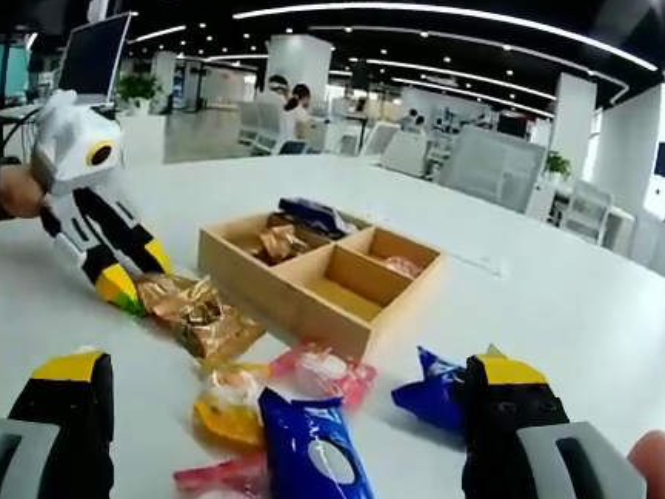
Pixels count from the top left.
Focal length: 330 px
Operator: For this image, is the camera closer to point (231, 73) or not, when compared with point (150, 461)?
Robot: No
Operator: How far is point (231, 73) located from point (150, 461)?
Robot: 5.59 metres
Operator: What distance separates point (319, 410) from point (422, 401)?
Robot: 0.07 metres
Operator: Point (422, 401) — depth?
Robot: 0.20 metres
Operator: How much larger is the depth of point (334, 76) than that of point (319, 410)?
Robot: 4.84 metres
